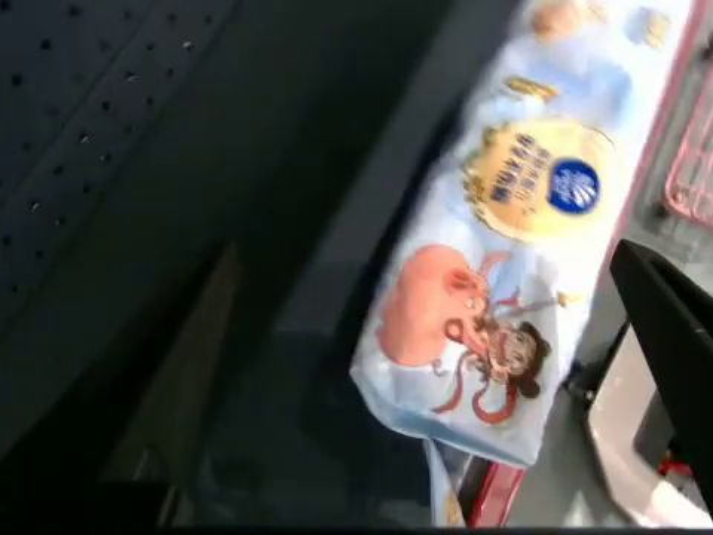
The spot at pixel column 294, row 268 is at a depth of 30.1 cm.
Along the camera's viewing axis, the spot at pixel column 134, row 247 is 31.7 cm out.
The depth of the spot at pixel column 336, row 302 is 29.1 cm.
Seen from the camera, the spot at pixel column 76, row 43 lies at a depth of 27.4 cm.
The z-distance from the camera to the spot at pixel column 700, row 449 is 8.7 cm.
